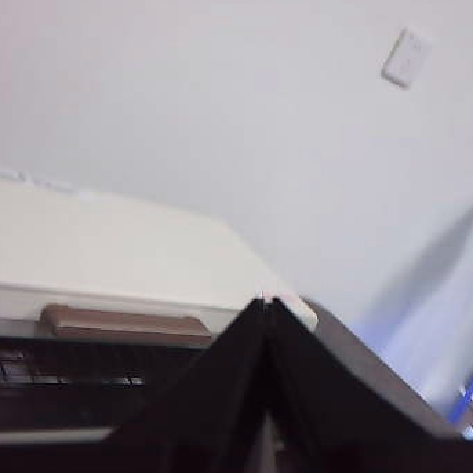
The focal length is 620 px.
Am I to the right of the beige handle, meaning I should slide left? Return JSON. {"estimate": true}
